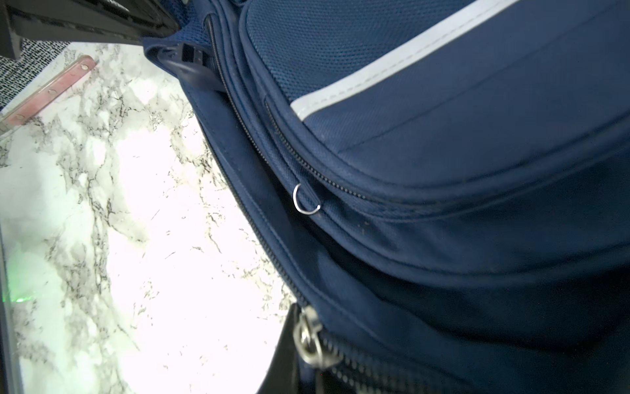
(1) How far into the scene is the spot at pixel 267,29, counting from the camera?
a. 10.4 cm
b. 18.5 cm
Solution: a. 10.4 cm
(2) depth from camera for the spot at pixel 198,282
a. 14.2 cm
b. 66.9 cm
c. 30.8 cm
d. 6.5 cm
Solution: a. 14.2 cm
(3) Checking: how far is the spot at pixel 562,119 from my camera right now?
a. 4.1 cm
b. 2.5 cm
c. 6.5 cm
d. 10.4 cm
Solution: c. 6.5 cm
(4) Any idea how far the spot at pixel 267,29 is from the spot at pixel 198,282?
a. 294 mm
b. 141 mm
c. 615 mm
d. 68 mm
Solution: b. 141 mm
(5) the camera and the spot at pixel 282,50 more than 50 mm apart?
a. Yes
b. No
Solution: a. Yes
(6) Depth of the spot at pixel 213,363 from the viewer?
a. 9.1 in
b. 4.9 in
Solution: b. 4.9 in
